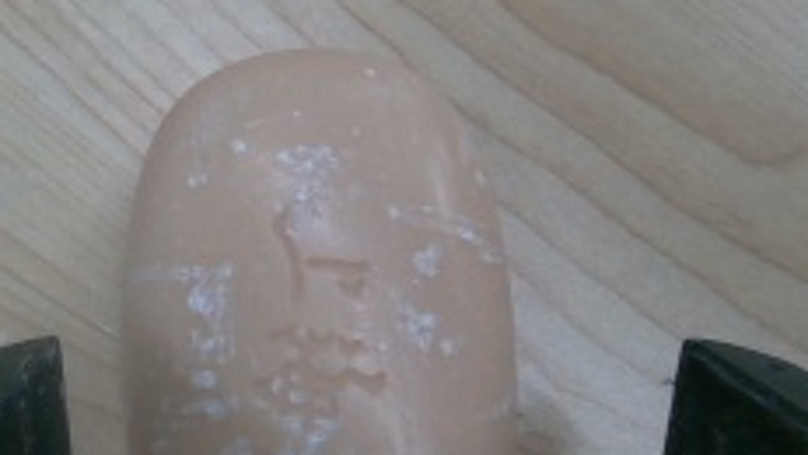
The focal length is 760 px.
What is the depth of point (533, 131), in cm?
13.6
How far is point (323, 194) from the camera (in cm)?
10.6
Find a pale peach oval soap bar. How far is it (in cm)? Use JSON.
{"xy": [320, 320], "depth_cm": 10.3}
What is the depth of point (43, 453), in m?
0.090
